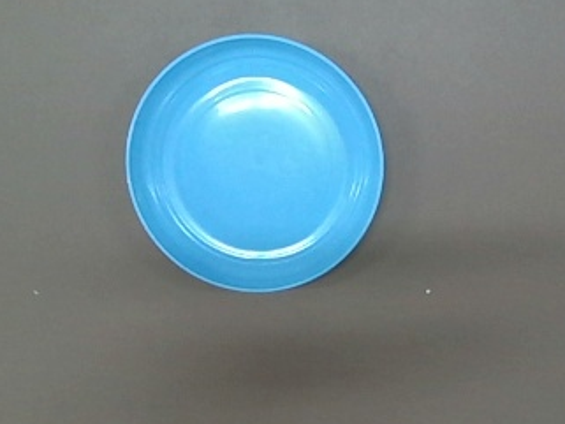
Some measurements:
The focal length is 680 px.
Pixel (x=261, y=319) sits 569 millimeters from the camera.
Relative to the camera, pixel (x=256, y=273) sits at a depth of 549 millimeters.
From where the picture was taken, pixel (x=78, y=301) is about 579 millimeters away.
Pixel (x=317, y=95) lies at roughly 533 millimeters from the camera.
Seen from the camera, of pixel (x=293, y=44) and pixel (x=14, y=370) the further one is pixel (x=14, y=370).
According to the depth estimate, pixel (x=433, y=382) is 565 millimeters from the camera.
